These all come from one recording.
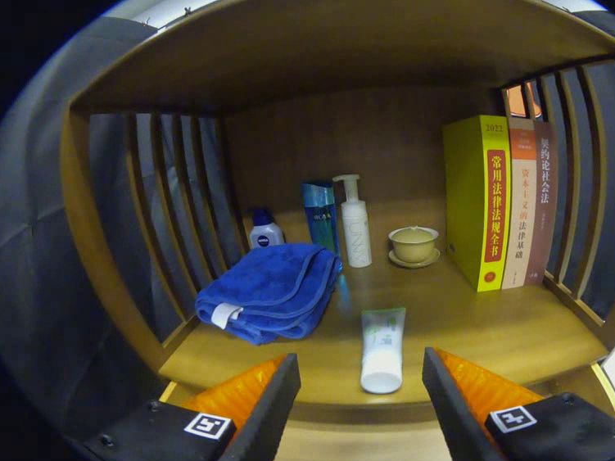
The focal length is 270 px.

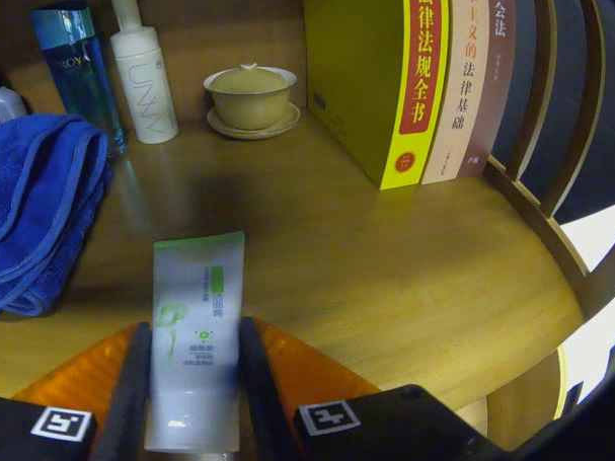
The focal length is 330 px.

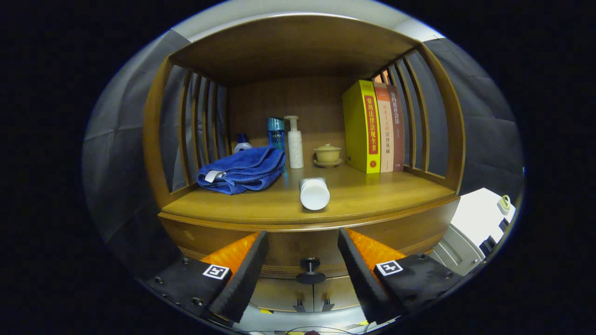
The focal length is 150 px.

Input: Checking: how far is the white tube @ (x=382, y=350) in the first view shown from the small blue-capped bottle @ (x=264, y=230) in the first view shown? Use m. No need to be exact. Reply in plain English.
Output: The real-world distance between the white tube @ (x=382, y=350) in the first view shown and the small blue-capped bottle @ (x=264, y=230) in the first view shown is approximately 0.33 m.
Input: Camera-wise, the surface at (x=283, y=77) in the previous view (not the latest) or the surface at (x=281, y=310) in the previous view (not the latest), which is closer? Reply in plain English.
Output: Between the surface at (x=283, y=77) in the previous view (not the latest) and the surface at (x=281, y=310) in the previous view (not the latest), the one closer to the camera is the surface at (x=281, y=310) in the previous view (not the latest).
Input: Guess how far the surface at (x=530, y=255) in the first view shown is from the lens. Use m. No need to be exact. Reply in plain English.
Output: The range from the camera to the surface at (x=530, y=255) in the first view shown is 0.27 m.
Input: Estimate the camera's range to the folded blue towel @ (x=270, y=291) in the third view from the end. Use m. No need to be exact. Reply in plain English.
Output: The estimated depth of the folded blue towel @ (x=270, y=291) in the third view from the end from the camera is 0.32 m.
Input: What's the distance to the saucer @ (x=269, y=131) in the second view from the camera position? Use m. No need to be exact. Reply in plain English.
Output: As far as I can tell, the saucer @ (x=269, y=131) in the second view is 0.28 m from the camera.
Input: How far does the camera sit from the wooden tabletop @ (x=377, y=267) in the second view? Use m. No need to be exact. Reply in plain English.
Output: From the lens, the wooden tabletop @ (x=377, y=267) in the second view is about 0.20 m away.
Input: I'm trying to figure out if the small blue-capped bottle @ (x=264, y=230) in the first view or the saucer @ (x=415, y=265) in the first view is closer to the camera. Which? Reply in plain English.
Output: Looking at the small blue-capped bottle @ (x=264, y=230) in the first view and the saucer @ (x=415, y=265) in the first view, what sits nearer the lens is the saucer.
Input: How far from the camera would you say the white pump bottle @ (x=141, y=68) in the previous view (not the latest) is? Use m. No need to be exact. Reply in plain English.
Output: The white pump bottle @ (x=141, y=68) in the previous view (not the latest) appears at a camera distance of 0.22 m.
